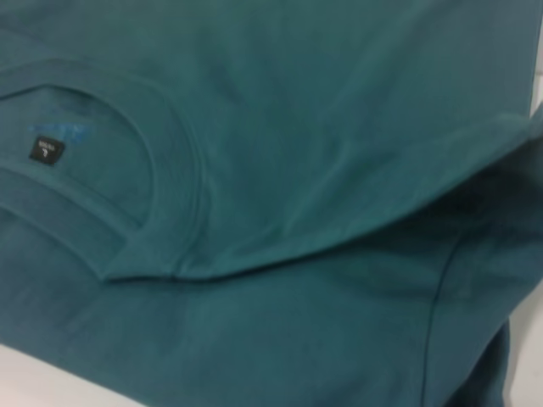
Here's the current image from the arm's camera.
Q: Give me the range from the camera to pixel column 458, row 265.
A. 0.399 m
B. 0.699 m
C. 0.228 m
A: C
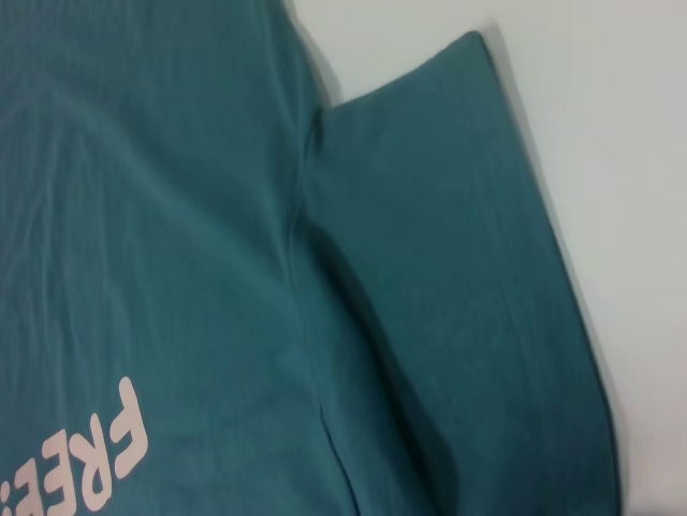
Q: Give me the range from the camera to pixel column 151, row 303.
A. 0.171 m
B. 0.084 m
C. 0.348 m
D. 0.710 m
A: C
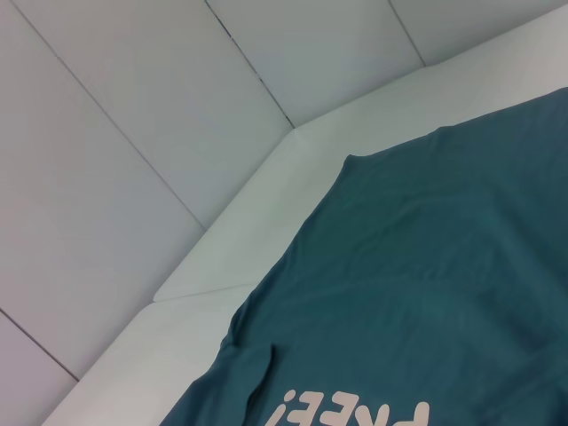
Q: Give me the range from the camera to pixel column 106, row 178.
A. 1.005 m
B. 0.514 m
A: A
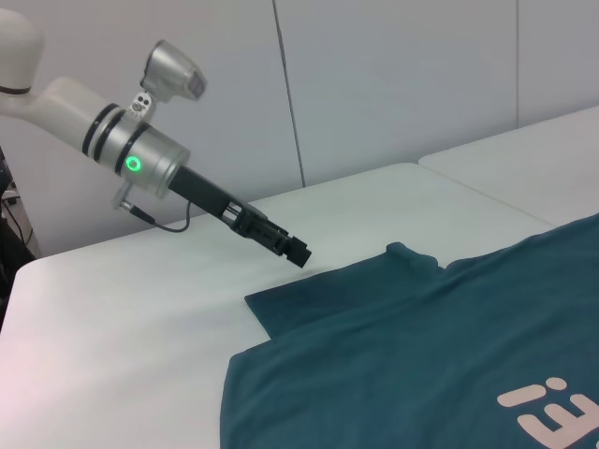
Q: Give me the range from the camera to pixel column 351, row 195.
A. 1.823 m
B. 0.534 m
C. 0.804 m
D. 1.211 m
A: C
